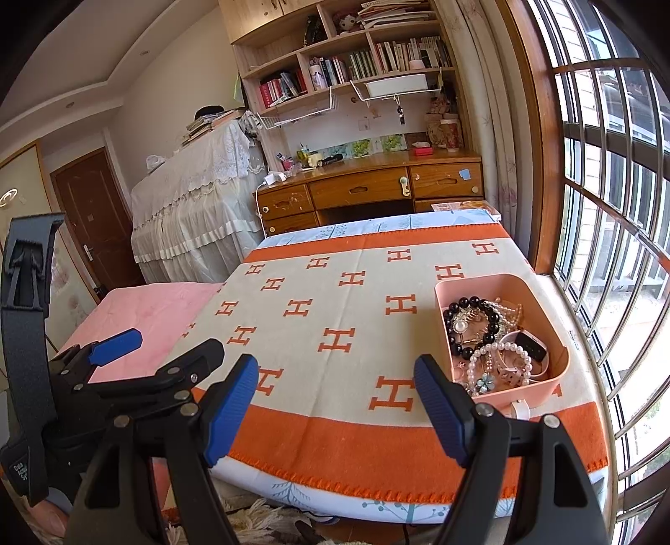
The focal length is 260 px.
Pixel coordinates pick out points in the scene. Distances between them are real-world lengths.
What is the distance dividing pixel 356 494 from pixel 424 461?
68mm

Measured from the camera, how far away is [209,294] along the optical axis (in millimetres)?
867

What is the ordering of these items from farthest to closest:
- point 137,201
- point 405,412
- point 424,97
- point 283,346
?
1. point 137,201
2. point 424,97
3. point 283,346
4. point 405,412

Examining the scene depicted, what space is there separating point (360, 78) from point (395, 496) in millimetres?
1618

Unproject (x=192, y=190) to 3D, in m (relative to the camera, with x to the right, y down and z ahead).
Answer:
(-0.950, -0.649, 1.412)

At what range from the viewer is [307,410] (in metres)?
0.267

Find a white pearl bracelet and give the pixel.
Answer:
(501, 348)

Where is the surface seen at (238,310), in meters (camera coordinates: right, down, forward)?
(-0.193, 0.043, 0.478)

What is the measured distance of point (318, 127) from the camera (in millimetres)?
1460

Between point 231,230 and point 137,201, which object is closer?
point 231,230

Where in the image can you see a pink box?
(444, 306)

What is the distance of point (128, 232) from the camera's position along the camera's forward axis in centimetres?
249.8

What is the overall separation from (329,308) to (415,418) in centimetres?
22.8

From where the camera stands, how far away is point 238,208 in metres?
1.364

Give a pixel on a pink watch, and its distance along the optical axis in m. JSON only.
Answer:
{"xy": [534, 348], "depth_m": 0.212}

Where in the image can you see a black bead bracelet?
[473, 304]

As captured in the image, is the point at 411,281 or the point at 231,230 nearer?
the point at 411,281

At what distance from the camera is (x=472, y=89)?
0.685 meters

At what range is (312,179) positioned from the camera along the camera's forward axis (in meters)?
1.173

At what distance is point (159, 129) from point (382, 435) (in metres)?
2.777

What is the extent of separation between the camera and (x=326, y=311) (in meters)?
0.406
